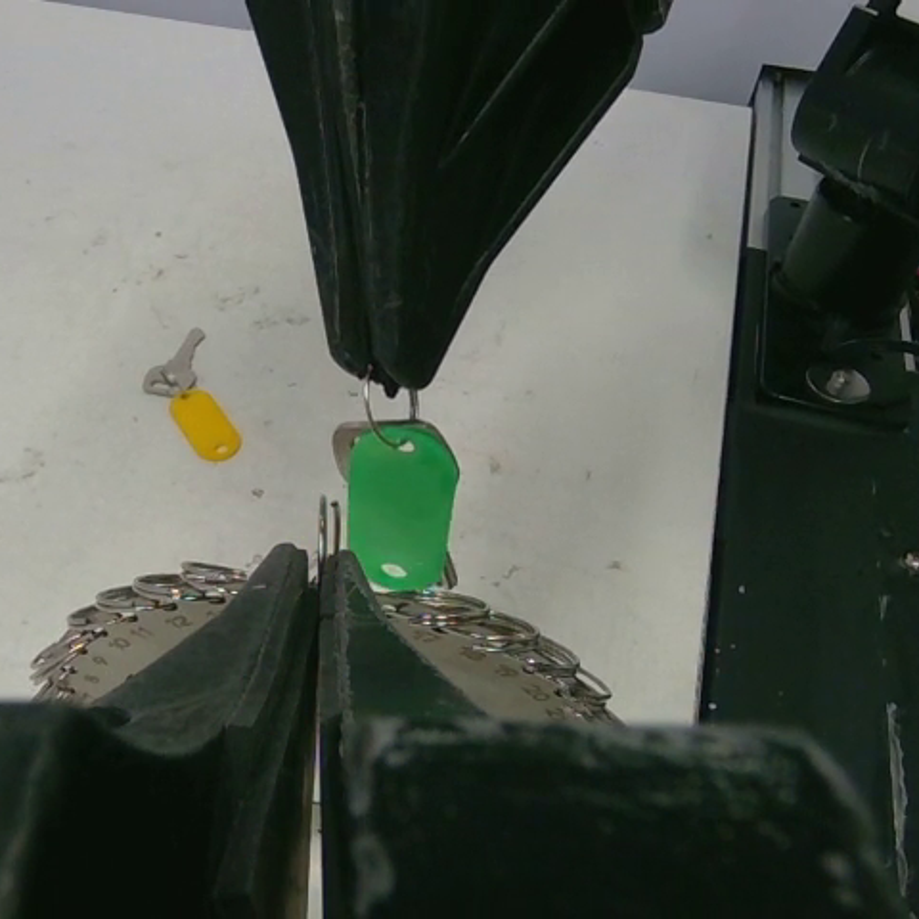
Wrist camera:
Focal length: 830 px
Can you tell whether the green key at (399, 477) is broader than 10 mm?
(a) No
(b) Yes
b
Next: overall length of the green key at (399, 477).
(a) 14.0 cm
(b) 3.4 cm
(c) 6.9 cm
b
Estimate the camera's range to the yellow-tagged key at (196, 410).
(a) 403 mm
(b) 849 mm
a
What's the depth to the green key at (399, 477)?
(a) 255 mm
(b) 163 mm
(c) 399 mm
b
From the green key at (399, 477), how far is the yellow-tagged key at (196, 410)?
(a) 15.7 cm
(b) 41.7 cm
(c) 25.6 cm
c
